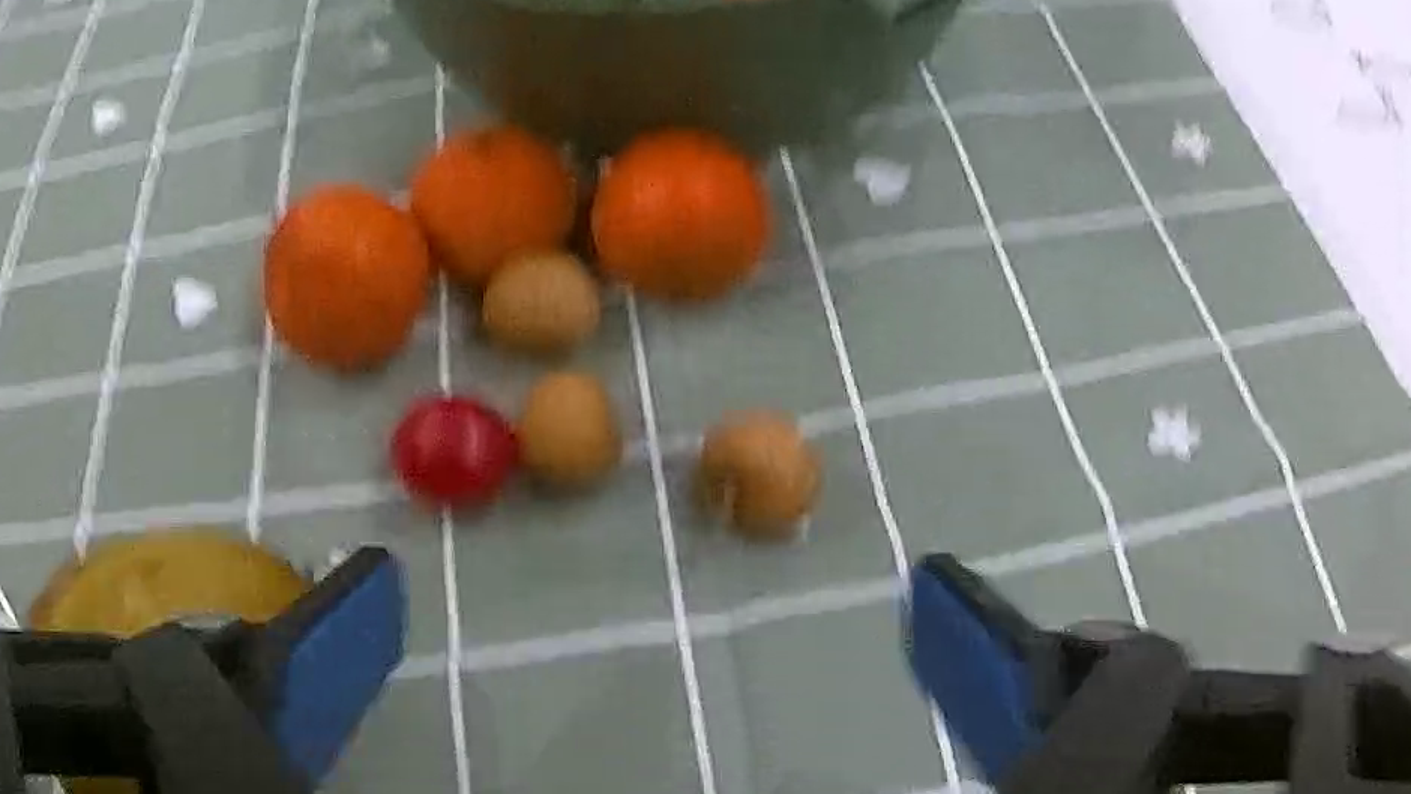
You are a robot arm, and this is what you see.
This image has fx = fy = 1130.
If the yellow-green round fruit at column 165, row 586's image x-coordinate (increasing rightward) were mistakenly reported using the red tomato at column 454, row 451's, would the value be too small or too large?
Too large
If the arm slides the yellow-green round fruit at column 165, row 586 to the left in the image, does that move it away from or toward the red tomato at column 454, row 451?
Away from
If a level laser beam moves upward across the image from its bottom, which of the yellow-green round fruit at column 165, row 586 or the red tomato at column 454, row 451 does it cross first?
The yellow-green round fruit
